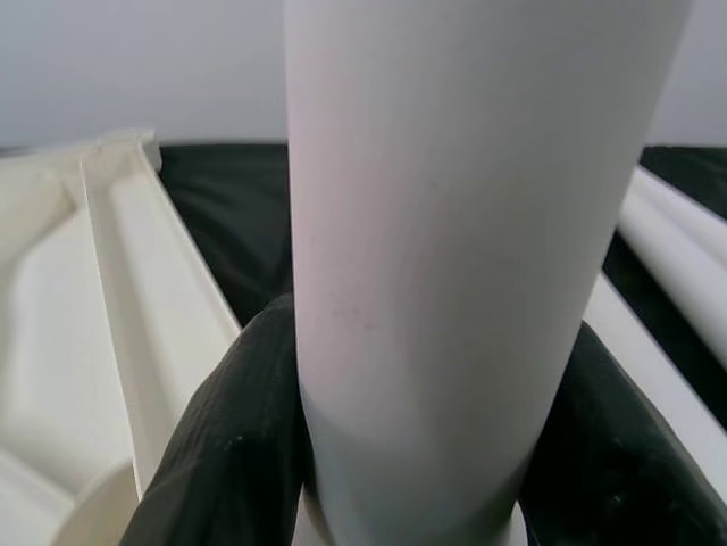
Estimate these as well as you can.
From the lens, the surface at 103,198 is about 15.0 in away.
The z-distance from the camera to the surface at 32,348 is 9.3 in.
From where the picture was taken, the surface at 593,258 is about 2.1 in away.
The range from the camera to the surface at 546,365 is 2.2 in.
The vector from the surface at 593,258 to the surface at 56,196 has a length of 17.0 in.
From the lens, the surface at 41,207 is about 14.5 in away.
